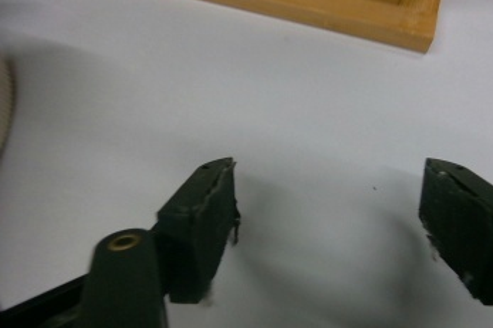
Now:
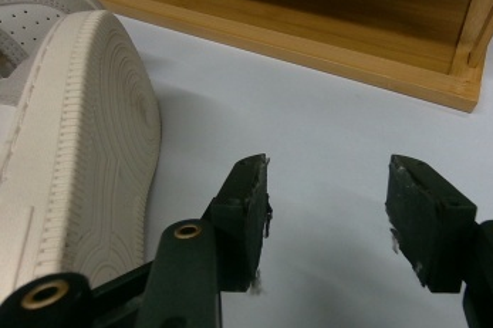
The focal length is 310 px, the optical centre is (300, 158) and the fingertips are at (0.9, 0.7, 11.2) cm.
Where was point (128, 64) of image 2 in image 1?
out of view
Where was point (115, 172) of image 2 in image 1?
out of view
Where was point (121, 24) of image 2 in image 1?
out of view
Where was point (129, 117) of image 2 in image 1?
out of view
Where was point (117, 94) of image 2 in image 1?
out of view
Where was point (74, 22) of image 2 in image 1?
out of view
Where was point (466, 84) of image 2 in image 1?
[420, 16]
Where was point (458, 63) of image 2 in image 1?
out of view
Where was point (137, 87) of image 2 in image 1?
out of view
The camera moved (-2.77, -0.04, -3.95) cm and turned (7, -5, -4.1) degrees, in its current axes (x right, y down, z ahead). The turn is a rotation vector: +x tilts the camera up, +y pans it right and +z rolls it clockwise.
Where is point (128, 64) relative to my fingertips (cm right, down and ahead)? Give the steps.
Match in image 1: out of view, so can't triangulate
Estimated depth ~ 15.0 cm
Right of the camera = (x - centre x) * depth / focal length = (128 - 300) * 15.0 / 310 = -8.3 cm
Down from the camera = (y - centre y) * depth / focal length = (64 - 158) * 15.0 / 310 = -4.5 cm
Offset = (right, down, depth) - fingertips = (-8.3, -4.5, 15.0) - (0.9, 0.7, 11.2) = (-9.2, -5.2, 3.8) cm
Would the fingertips close on that exact spot? no
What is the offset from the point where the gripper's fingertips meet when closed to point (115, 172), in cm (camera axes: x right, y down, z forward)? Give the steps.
Match in image 1: out of view, so can't triangulate
Estimated depth ~ 12.5 cm
Right of the camera = (x - centre x) * depth / focal length = (115 - 300) * 12.5 / 310 = -7.5 cm
Down from the camera = (y - centre y) * depth / focal length = (172 - 158) * 12.5 / 310 = 0.6 cm
Offset = (right, down, depth) - fingertips = (-7.5, 0.6, 12.5) - (0.9, 0.7, 11.2) = (-8.4, -0.1, 1.3) cm
Would the fingertips close on that exact spot? no
